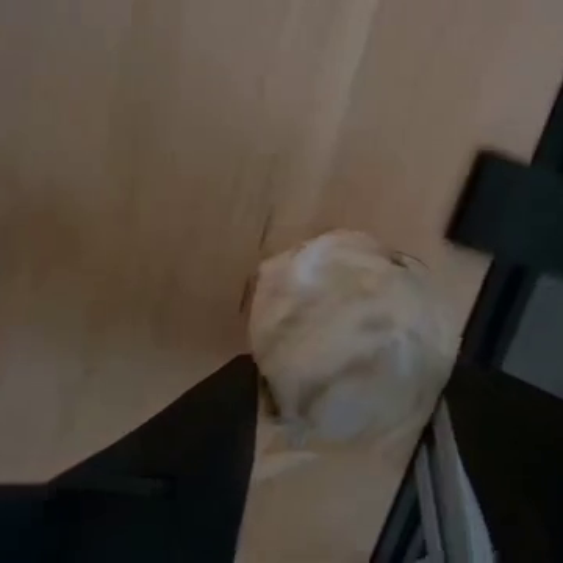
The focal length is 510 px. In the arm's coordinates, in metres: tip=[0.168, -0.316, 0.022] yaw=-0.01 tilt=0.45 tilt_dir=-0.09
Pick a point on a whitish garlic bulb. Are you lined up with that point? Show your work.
Whitish garlic bulb: pixel (344, 338)
Spot straight below the gripper: (357, 375)
Error right in the image ≈ -0.007 m
Error up in the image ≈ 0.014 m
Image right, in the arm's axes = (cos(yaw), sin(yaw)) = (cos(-0.01), sin(-0.01)) = (1.000, -0.010)
Image up, in the arm's axes = (-sin(yaw), cos(yaw)) = (0.010, 1.000)
Move = error right · image right + error up · image up = -0.007 · (1.000, -0.010) + 0.014 · (0.010, 1.000) = (-0.007, 0.014) m
Goal = tip + move = (0.168, -0.316) + (-0.007, 0.014) = (0.161, -0.302) m
Distance to move = √((-0.007)² + 0.014²) = 0.016 m
Lined up (within 0.02 m)? 0.016 < 0.02, so yes
